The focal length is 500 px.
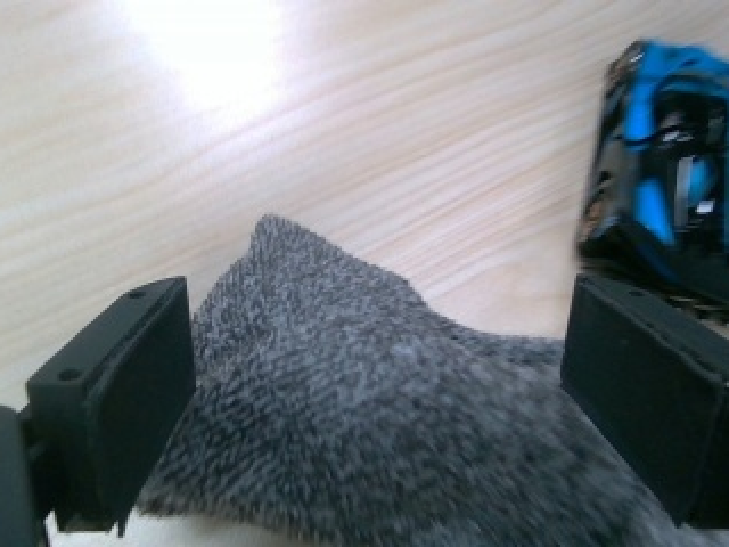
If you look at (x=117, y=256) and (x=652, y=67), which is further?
(x=652, y=67)

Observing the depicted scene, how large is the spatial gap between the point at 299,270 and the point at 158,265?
0.051m

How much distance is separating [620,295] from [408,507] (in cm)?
7.2

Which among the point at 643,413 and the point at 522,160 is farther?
the point at 522,160

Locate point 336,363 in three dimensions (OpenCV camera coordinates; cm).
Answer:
(-0.9, 2.6, 14.3)

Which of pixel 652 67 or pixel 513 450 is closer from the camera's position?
pixel 513 450

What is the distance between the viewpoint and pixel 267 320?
154 millimetres

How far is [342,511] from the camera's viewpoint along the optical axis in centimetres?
12.1

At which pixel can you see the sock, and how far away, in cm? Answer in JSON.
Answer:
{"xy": [395, 420], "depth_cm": 13.4}

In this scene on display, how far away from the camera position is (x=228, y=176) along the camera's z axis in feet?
0.635

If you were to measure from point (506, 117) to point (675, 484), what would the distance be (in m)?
0.184

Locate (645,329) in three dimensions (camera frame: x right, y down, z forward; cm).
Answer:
(4.3, 0.9, 7.9)

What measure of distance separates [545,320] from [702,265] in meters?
0.048

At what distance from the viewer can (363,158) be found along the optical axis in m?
0.205

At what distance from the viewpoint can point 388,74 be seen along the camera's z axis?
233 mm

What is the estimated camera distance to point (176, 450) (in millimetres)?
123

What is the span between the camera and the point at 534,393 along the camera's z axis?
0.468 ft

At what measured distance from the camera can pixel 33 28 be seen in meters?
0.227
